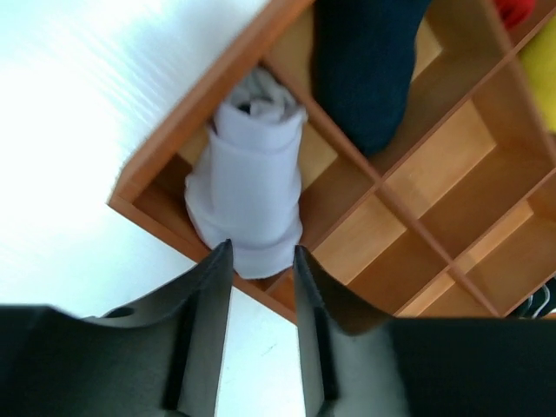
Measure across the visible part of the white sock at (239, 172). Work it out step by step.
Physical size ≈ 5.3 cm
Edges: (193, 171), (299, 175)
Apparent size = √((299 - 193)² + (175 - 171)²) = 106 px
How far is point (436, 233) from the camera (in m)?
0.229
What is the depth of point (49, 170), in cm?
17.2
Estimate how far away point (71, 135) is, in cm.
16.8
